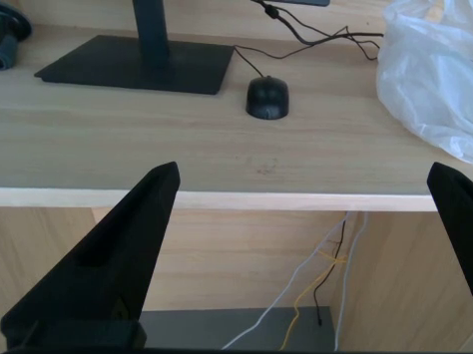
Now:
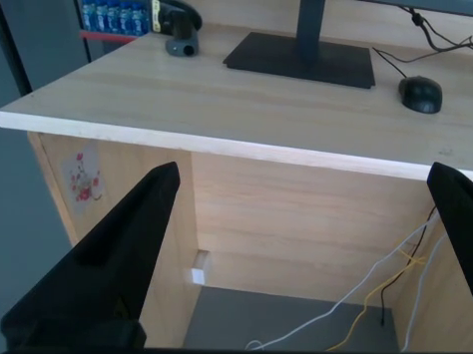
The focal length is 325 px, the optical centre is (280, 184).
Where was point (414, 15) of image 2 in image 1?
[266, 7]
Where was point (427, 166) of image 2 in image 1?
[223, 193]
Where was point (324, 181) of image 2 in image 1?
hidden
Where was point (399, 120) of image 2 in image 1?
[228, 132]
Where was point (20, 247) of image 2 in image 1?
out of view
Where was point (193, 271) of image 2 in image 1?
hidden
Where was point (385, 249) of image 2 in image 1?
[309, 250]
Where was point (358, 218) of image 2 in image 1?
[275, 223]
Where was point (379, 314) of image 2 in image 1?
[315, 314]
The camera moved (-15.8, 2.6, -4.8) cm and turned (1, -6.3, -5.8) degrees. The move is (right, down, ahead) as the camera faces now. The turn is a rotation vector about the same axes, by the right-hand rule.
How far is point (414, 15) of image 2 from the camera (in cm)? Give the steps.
Same point in image 1: (266, 7)
Lens distortion: small
Corrected for the turn = (266, 7) rotated by (-1, 6.3, 5.8) degrees = (319, 15)
Disparity in x = 319 - 414 = -95 px
Pixels from centre = 319 - 280 = 39 px
Depth = (focal length * move right - pixels from centre * move ahead) / disparity = (325 * (-15.8) - 39 * (-4.8)) / (-95) = (-5135 - (-187.2)) / (-95) = -4947.8 / (-95) = 52.1 cm
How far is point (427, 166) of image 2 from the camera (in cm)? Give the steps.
Same point in image 1: (223, 193)
Lens distortion: small
Corrected for the turn = (223, 193) rotated by (-1, 6.3, 5.8) degrees = (258, 195)
Disparity in x = 258 - 427 = -169 px
Pixels from centre = 258 - 280 = -22 px
Depth = (focal length * move right - pixels from centre * move ahead) / disparity = (325 * (-15.8) - (-22) * (-4.8)) / (-169) = (-5135 - 105.6) / (-169) = -5240.6 / (-169) = 31.0 cm
